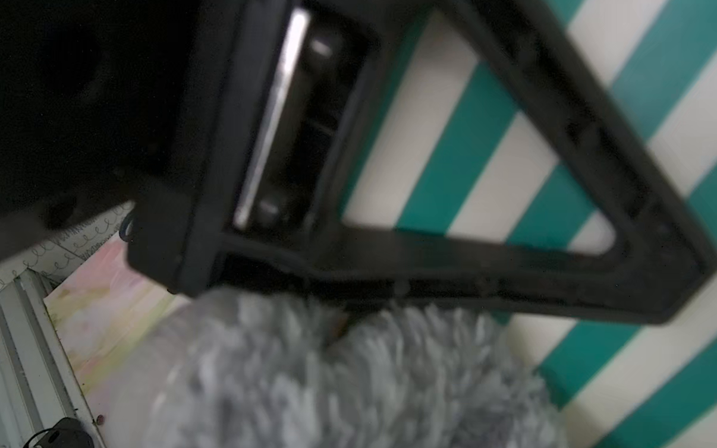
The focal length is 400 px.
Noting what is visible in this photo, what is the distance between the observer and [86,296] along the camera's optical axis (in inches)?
17.40

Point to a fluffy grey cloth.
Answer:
[330,413]

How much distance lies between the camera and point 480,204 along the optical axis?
64 mm

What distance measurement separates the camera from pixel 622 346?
0.217 ft

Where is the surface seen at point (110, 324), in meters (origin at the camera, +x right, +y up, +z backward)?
(-0.252, -0.096, -0.415)

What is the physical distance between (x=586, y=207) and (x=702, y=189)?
0.016m

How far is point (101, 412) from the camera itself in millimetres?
365

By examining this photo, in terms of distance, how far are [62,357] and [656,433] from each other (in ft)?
1.640

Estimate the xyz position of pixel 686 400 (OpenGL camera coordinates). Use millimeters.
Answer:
(57, -28, -66)

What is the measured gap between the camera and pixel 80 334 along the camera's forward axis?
0.418 meters

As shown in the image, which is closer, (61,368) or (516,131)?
(516,131)

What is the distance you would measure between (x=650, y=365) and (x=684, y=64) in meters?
0.045

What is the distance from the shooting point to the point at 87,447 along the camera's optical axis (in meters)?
0.344

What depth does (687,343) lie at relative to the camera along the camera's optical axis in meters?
0.064

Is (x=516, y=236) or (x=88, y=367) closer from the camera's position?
(x=516, y=236)

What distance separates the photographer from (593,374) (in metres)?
0.068

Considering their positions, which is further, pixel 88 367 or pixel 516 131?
pixel 88 367
